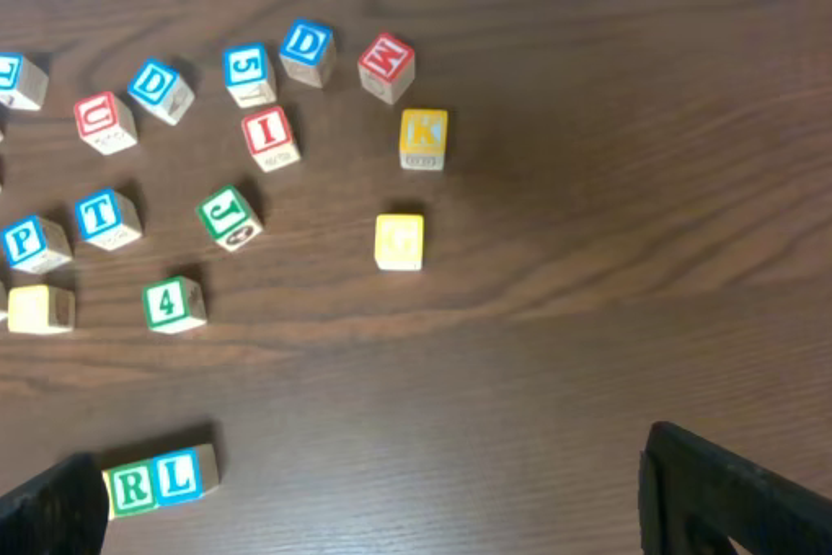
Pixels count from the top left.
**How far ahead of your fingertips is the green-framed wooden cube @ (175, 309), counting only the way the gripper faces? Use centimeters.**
Close to 24.2 centimeters.

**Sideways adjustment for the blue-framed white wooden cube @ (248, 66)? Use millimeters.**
79 millimeters to the left to line up with the blue-framed white wooden cube @ (248, 66).

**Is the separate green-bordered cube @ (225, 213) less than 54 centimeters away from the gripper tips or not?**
Yes

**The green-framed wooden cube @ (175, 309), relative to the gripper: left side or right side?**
The green-framed wooden cube @ (175, 309)? left.

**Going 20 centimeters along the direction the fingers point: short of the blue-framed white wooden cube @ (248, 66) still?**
Yes

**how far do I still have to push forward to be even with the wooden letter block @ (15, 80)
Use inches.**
14.0 inches from the fingertips.

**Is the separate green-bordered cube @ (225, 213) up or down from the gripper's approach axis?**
For pointing at the separate green-bordered cube @ (225, 213), the required vertical shift in the tool frame is down.

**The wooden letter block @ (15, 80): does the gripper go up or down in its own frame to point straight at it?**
To aim directly at the wooden letter block @ (15, 80), the end effector must shift, in its own frame, up.

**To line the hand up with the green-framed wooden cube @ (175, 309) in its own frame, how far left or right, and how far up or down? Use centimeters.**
The sideways and vertical offset from the gripper's axis to the green-framed wooden cube @ (175, 309) is 12.2 centimeters to the left and 8.5 centimeters down.

